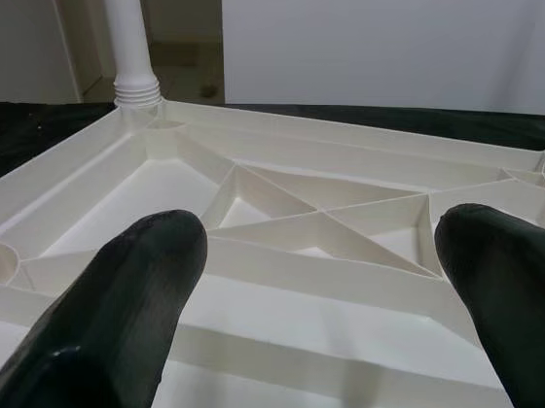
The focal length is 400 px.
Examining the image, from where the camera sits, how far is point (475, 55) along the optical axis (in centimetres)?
49.9

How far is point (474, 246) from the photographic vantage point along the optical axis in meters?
0.08

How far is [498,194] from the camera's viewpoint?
327 millimetres

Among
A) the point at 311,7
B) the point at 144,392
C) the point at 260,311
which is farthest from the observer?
the point at 311,7

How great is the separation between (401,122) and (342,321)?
0.33 meters

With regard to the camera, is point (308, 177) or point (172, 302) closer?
point (172, 302)

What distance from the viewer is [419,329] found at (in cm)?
22.4

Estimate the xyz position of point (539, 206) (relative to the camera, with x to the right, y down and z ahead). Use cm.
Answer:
(22.6, 0.2, 32.2)

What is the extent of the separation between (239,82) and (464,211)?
0.45 metres

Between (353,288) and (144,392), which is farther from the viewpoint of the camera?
(353,288)

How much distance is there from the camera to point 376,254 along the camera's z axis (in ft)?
0.85

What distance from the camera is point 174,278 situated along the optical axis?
8.3 centimetres

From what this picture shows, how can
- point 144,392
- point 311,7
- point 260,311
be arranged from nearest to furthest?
point 144,392, point 260,311, point 311,7

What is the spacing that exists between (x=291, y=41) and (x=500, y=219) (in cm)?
45.0

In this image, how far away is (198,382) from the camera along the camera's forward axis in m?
0.19

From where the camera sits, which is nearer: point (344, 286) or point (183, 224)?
point (183, 224)

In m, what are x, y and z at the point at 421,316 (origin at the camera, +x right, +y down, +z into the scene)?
(0.089, 0.067, 0.232)

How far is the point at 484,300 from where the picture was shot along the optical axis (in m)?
0.08

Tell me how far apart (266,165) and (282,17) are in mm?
212

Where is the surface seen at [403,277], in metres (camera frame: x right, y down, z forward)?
(0.079, 0.044, 0.237)

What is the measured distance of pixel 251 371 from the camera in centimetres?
19.3

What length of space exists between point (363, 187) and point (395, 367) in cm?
15.9

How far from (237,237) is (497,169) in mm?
242
